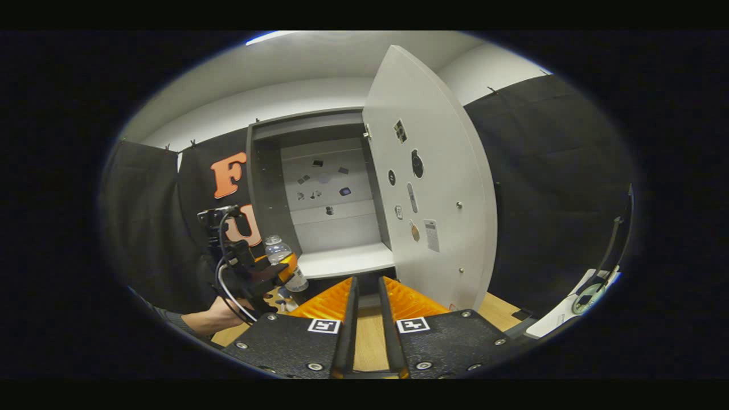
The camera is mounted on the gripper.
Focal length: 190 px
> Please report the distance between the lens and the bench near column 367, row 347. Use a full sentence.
The depth of the bench near column 367, row 347 is 482 mm.
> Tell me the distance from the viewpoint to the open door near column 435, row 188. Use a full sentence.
The distance between the camera and the open door near column 435, row 188 comes out to 231 mm.
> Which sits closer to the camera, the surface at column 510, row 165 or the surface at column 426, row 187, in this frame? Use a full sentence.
Checking the surface at column 510, row 165 against the surface at column 426, row 187, the one with less depth is the surface at column 426, row 187.
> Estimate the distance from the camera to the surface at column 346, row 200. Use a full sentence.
From where the picture was taken, the surface at column 346, row 200 is about 850 mm away.
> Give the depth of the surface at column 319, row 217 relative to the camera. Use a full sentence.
From the viewpoint of this photo, the surface at column 319, row 217 is 834 mm away.
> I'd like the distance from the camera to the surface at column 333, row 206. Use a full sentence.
The depth at the surface at column 333, row 206 is 841 mm.
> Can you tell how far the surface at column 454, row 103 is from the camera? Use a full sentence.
From where the picture was taken, the surface at column 454, row 103 is about 142 mm away.
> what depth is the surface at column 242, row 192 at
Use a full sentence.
Along the camera's viewing axis, the surface at column 242, row 192 is 904 mm out.
